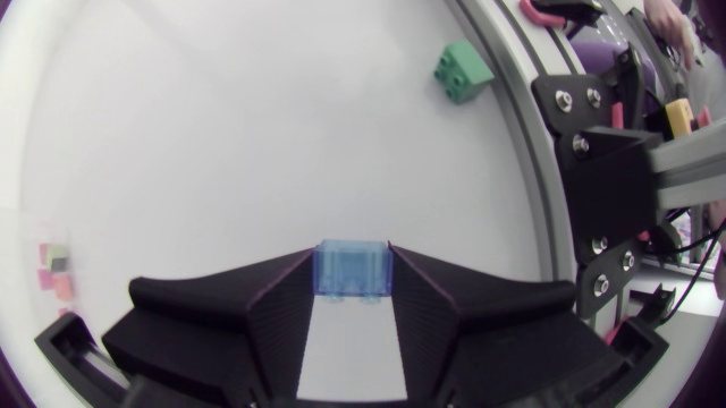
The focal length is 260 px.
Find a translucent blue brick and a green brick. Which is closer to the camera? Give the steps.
Translucent blue brick: pixel (352, 262), depth: about 9.5 cm
Green brick: pixel (462, 73), depth: about 13.4 cm
Compare the depths: 9.5 < 13.4
Closer to the camera: translucent blue brick
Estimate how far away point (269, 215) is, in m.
0.156
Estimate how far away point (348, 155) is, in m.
0.159
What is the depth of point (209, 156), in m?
0.163
